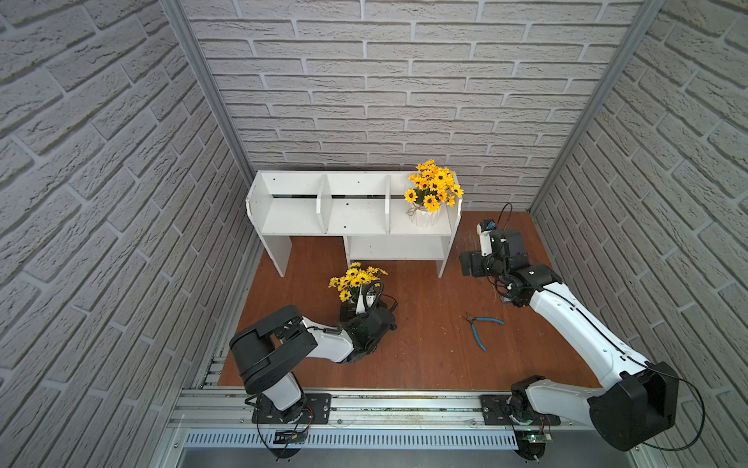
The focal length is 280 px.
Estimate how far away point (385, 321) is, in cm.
69.7
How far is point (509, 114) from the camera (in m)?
0.95
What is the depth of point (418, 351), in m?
0.86
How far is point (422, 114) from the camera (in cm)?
95.4
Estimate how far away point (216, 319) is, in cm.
93.9
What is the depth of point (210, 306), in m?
0.90
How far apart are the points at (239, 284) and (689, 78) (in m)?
1.40
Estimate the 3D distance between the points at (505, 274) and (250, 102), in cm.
93.3
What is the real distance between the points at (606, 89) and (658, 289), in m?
0.59
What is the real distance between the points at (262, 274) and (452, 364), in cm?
72.6
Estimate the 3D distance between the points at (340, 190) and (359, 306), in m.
0.35
